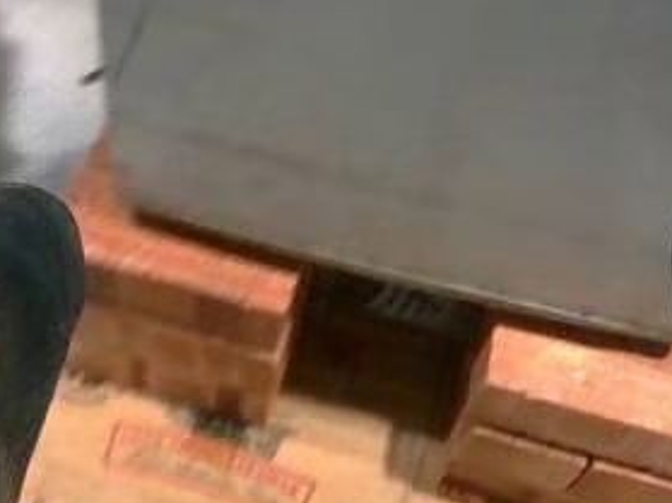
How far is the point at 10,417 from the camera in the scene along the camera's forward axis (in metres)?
0.08

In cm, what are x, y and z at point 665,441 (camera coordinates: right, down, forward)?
(23.6, 13.6, 71.6)

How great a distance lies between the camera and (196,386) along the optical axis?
85.5cm

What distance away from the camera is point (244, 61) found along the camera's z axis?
0.59 metres

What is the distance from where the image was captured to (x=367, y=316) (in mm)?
951

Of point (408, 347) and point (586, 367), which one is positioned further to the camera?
point (408, 347)

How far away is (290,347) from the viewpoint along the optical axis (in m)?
0.85

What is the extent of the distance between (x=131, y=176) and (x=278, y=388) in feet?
0.80

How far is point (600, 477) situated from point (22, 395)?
749 millimetres

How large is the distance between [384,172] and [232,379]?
27.8 centimetres

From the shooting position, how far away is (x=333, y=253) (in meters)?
0.72

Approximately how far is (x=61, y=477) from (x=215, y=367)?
168 mm

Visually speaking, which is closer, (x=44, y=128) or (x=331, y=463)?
(x=331, y=463)

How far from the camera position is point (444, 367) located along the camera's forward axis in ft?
3.04

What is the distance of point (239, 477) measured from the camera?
2.817 ft

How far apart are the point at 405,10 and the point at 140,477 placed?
1.651 ft

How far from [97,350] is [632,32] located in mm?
535

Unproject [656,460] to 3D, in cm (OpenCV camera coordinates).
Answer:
(23.7, 15.4, 74.1)

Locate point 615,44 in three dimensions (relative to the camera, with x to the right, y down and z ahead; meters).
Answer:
(0.148, -0.110, 0.518)

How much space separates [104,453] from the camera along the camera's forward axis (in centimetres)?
86.3
